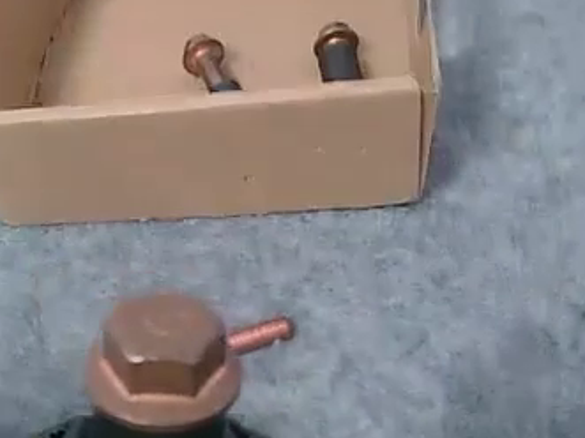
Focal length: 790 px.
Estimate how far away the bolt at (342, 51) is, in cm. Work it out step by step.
Physical size ≈ 1.9 cm
Edges: (316, 55), (358, 49)
Size in pixels = √((358 − 316)² + (55 − 49)²) = 42 px
Distance = focal length × physical size ÷ size in pixels = 790 × 1.9 ÷ 42 = 35.7 cm
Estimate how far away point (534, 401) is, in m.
0.279
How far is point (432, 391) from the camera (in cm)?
28.9
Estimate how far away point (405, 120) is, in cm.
28.7
